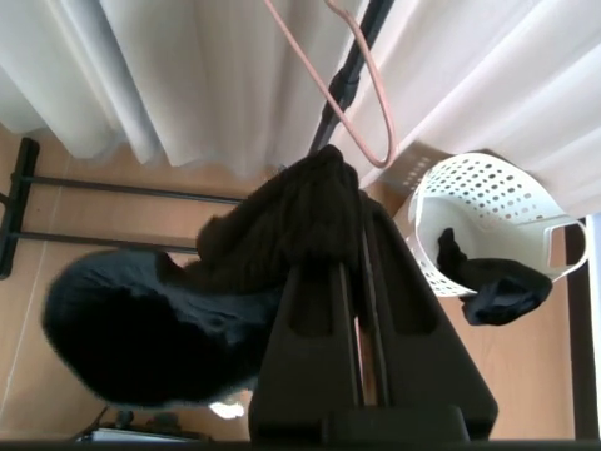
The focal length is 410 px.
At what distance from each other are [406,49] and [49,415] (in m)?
1.231

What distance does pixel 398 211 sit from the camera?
50.92 inches

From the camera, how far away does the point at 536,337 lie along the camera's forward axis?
1.332m

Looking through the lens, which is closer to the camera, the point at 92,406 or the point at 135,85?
the point at 135,85

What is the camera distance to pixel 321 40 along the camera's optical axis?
69.1cm

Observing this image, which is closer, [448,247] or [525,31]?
[525,31]

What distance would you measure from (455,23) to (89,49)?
2.026ft

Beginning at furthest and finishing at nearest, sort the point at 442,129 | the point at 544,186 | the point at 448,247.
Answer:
the point at 448,247, the point at 544,186, the point at 442,129

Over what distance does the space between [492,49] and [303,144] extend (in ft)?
1.696

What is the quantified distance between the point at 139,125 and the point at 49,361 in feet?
2.229

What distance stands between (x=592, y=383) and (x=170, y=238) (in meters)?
1.381

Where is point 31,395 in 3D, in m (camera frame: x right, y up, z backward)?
(-0.705, -0.446, -1.084)

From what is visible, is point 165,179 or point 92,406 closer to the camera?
point 92,406

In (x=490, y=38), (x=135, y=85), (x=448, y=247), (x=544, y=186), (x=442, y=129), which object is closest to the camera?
(x=490, y=38)

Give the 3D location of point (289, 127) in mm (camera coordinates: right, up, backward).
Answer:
(-27, 250, -1038)

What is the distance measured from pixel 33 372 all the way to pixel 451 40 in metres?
1.262

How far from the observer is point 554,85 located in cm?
71.9

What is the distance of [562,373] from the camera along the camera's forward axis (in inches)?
51.73

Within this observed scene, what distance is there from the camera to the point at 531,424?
1.257 meters

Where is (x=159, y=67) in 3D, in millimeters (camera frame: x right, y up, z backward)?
(-269, 303, -784)

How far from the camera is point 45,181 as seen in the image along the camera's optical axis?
3.945 ft

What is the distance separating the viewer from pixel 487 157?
42.77 inches

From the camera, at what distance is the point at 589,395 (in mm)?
1239
